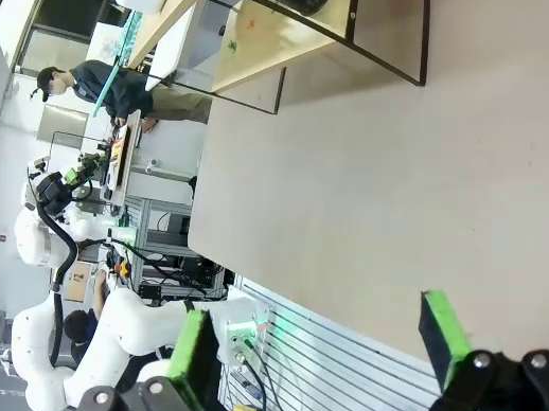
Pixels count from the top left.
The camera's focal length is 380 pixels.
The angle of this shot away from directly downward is 57 deg.
